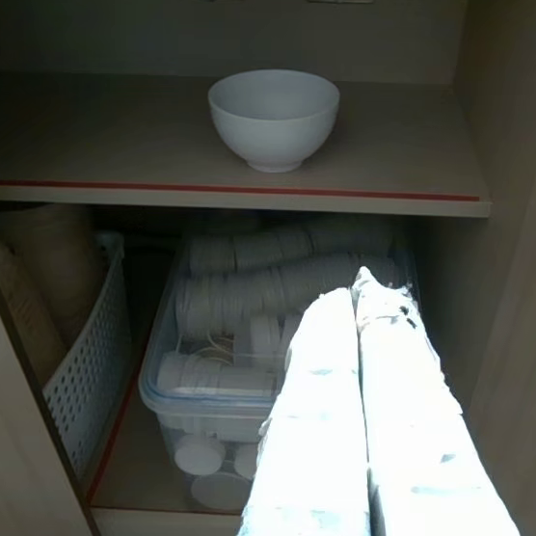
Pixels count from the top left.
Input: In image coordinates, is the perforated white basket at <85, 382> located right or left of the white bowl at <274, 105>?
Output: Left
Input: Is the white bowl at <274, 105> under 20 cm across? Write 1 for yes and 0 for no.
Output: 1
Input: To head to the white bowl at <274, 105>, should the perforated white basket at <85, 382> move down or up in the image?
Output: Up
